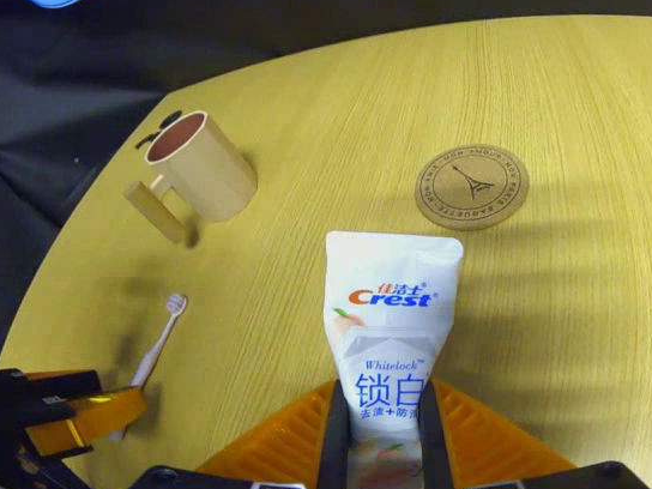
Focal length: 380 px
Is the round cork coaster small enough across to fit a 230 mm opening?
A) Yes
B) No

A

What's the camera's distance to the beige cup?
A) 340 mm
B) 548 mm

A

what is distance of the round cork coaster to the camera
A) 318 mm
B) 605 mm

A

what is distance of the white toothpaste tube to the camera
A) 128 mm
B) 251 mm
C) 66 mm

A

